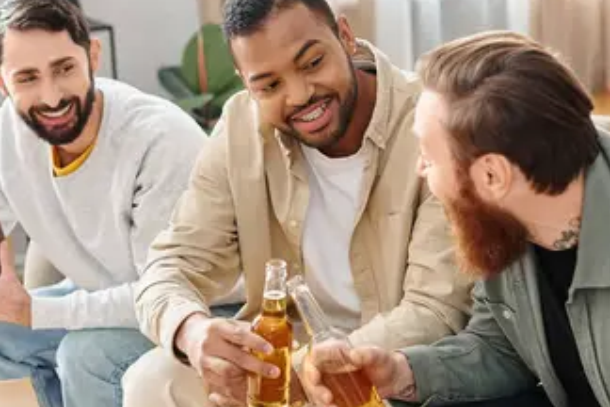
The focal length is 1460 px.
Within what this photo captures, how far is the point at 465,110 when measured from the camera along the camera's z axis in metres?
1.77

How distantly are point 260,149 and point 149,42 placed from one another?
2.05 metres

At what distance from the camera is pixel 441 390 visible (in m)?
2.01

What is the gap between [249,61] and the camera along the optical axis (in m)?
2.31

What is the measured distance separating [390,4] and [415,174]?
2.13 m

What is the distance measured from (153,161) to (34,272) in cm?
45

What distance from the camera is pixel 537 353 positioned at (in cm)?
197

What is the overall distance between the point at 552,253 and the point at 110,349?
95cm

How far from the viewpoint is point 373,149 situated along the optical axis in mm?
2370

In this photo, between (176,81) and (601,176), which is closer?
(601,176)

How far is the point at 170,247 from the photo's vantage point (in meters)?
2.48

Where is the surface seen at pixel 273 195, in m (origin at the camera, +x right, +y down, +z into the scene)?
(-0.05, -0.01, 2.44)

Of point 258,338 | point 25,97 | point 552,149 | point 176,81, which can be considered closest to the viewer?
point 552,149

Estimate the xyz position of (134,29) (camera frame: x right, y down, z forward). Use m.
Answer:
(-0.51, -0.52, 4.39)

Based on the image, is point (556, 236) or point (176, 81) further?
point (176, 81)

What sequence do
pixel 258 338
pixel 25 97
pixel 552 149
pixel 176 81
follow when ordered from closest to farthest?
pixel 552 149 → pixel 258 338 → pixel 25 97 → pixel 176 81

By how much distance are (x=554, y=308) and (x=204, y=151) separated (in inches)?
31.0

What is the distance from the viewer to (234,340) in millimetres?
2158

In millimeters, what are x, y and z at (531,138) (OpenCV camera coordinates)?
(271, -78, 1756)

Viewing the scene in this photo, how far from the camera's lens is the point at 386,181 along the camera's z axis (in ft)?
7.74

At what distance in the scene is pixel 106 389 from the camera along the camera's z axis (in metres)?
2.55

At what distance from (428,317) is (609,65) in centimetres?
246

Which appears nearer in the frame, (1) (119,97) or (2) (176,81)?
(1) (119,97)
